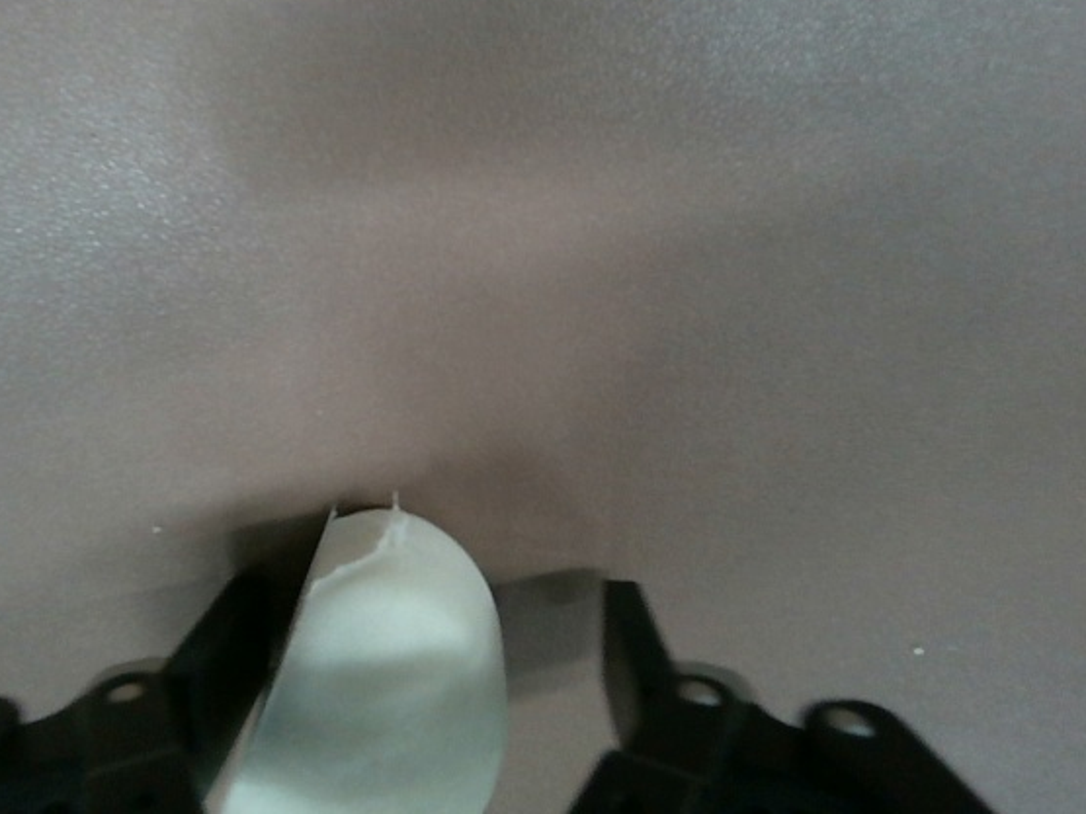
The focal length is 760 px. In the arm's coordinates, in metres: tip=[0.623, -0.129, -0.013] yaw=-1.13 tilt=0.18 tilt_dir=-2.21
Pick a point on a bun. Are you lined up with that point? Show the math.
Bun: at (401, 678)
Where the gripper would land: (435, 639)
Gap right in the image ~ -0.005 m
Gap up in the image ~ 0.024 m, after correcting for the viewing angle (in raw pixels, the point is below the landing spot)
Image right, in the arm's axes = (cos(yaw), sin(yaw)) = (cos(-1.13), sin(-1.13)) = (0.427, -0.904)
Image up, in the arm's axes = (-sin(yaw), cos(yaw)) = (0.904, 0.427)
Move = gap right * image right + gap up * image up = -0.005 * (0.427, -0.904) + 0.024 * (0.904, 0.427) = (0.020, 0.015) m
New position = tip + move = (0.623, -0.129) + (0.020, 0.015) = (0.643, -0.114) m
Distance to move = sqrt(0.020**2 + 0.015**2) = 0.025 m
Lined up (within 0.02 m)? 0.025 >= 0.02, so no
